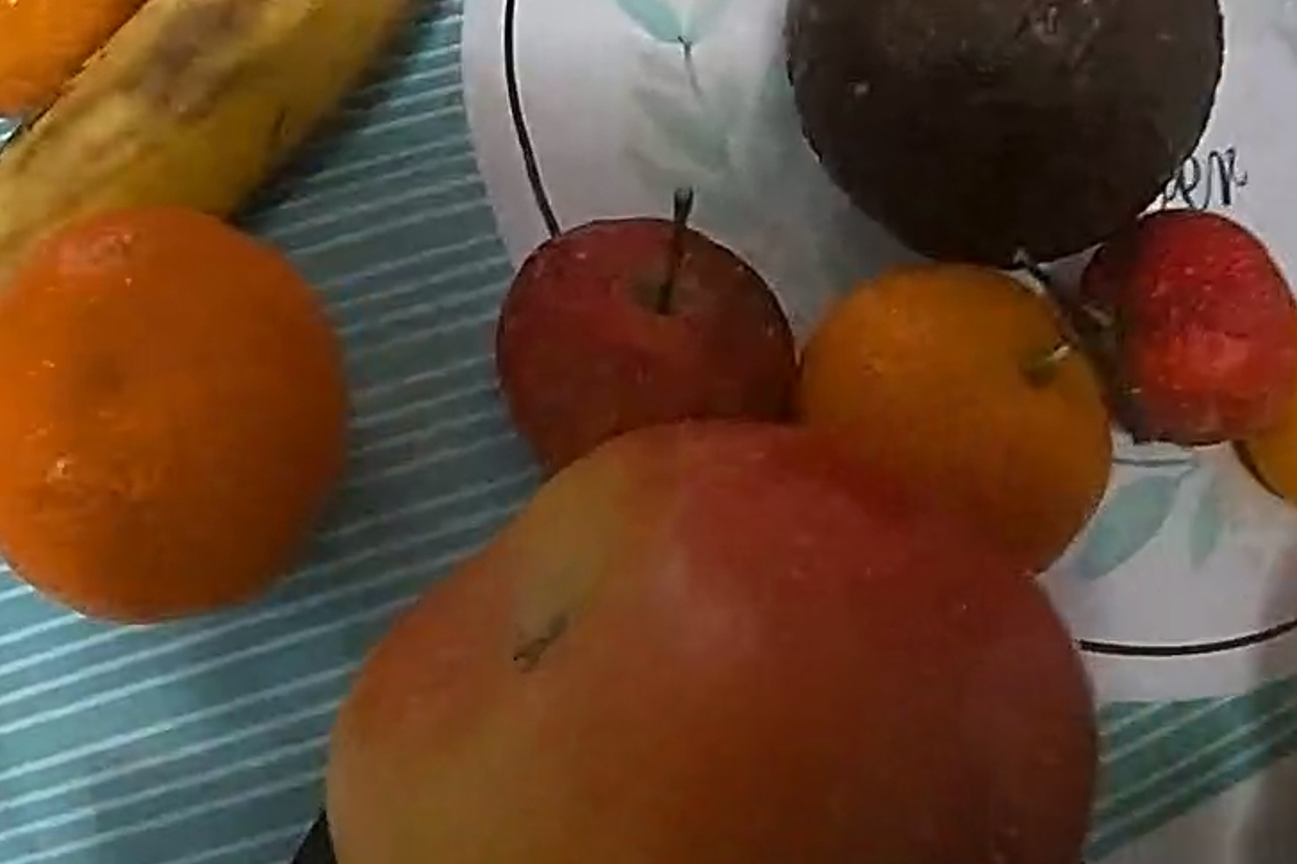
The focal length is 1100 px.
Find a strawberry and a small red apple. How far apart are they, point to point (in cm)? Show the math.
Strawberry: at (1194, 324), depth ≈ 13.5 cm
Small red apple: at (644, 343), depth ≈ 12.5 cm
Difference in the image plane ≈ 7.4 cm
Depth difference = 13.5 - 12.5 = 1.0 cm
Straight-line distance = sqrt(difference in the image plane^2 + depth difference^2) = sqrt(7.4^2 + 1.0^2) = 7.5 cm
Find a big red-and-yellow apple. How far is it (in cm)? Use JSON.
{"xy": [716, 773], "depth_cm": 7.8}
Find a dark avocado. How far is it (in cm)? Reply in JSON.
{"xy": [1010, 47], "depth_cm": 11.7}
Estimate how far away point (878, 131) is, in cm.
12.2
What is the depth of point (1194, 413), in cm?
13.6
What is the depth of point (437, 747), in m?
0.088
